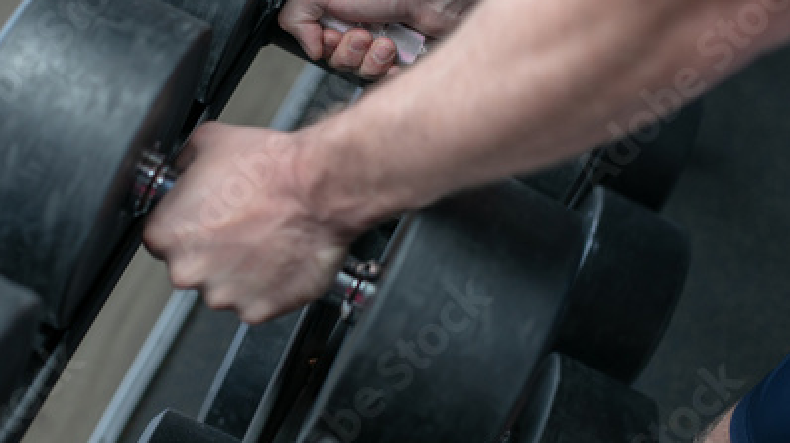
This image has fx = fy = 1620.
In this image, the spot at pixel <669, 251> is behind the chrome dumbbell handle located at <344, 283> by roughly 7.4 inches.
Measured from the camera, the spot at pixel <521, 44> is 27.8 inches away.
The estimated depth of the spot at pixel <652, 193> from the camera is 43.8 inches.
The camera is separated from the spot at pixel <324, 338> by 36.9 inches.
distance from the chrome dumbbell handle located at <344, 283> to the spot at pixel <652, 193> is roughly 13.3 inches
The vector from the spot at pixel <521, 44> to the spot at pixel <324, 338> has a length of 11.5 inches.
